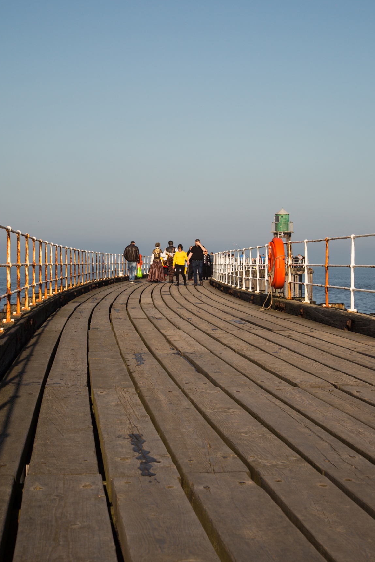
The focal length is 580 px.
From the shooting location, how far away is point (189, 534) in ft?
6.85

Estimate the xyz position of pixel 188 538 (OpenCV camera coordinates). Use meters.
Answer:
(0.00, 0.90, 2.05)

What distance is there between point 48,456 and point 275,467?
3.65 ft

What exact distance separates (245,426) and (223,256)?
15266 mm

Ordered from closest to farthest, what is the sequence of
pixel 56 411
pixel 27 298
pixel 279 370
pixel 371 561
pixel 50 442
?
pixel 371 561 → pixel 50 442 → pixel 56 411 → pixel 279 370 → pixel 27 298

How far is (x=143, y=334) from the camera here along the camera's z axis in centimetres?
739

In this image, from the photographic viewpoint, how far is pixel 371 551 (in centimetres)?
196

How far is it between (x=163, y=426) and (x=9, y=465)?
94cm

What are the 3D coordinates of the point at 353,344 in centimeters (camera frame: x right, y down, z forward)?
(188, 72, 660)

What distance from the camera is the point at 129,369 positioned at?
201 inches

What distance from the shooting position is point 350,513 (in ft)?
7.38

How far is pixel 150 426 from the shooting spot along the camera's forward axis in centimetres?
341

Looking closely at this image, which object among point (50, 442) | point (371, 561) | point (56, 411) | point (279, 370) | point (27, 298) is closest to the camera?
point (371, 561)

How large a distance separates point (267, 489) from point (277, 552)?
55 cm

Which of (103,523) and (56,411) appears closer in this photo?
(103,523)

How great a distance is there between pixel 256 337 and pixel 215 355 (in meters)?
1.50

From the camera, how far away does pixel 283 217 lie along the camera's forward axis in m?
32.8

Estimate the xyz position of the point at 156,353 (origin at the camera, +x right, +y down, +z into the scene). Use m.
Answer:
(-0.31, 0.74, 5.94)

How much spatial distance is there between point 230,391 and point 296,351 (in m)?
2.04

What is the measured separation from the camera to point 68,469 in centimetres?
273

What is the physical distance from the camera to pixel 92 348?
6.27m

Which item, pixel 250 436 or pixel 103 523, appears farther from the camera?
pixel 250 436

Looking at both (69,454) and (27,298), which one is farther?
(27,298)
